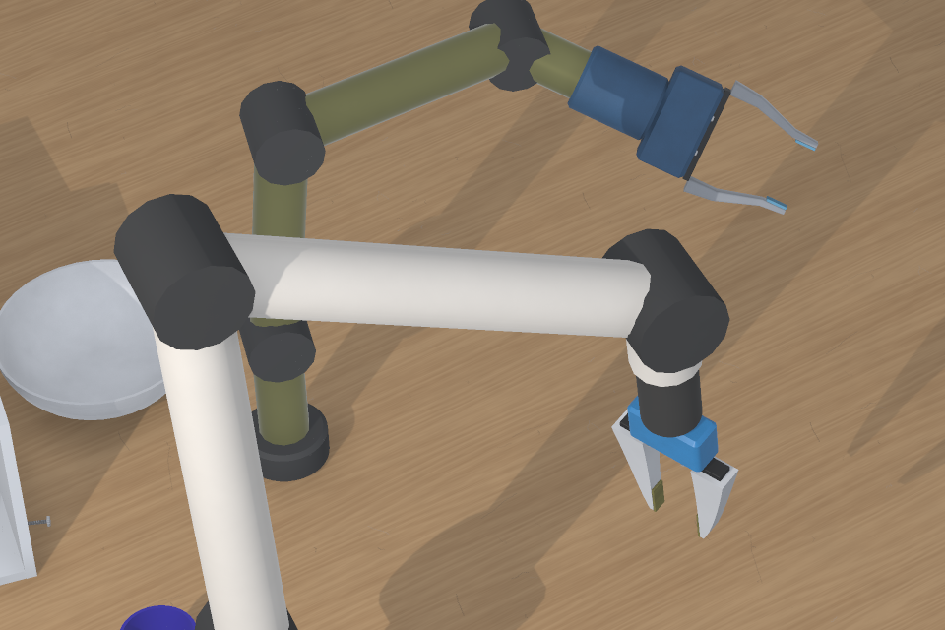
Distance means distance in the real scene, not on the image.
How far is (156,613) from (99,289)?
0.453 metres

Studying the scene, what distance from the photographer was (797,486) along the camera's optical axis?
2857 millimetres

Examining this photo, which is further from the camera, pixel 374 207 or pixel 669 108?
pixel 374 207

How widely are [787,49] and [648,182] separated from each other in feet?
0.850

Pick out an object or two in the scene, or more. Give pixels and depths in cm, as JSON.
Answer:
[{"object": "bowl", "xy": [81, 344], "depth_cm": 300.9}]

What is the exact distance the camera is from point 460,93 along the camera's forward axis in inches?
128.86

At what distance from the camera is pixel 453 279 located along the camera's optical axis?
7.397 ft

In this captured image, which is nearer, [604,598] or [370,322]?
[370,322]

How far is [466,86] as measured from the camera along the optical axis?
9.084 ft

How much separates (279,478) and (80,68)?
2.141 ft

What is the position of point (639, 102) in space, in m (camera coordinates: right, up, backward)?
(0.149, 0.189, -2.795)

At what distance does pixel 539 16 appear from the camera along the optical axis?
3.362 m

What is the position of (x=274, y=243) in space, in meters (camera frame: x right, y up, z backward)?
(-0.139, 0.050, -2.200)

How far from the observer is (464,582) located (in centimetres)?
278.5

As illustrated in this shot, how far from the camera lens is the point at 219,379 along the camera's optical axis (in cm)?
222.7

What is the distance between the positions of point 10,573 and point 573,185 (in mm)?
728

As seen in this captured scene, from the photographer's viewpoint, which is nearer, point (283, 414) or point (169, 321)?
point (169, 321)

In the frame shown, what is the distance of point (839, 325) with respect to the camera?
9.868ft
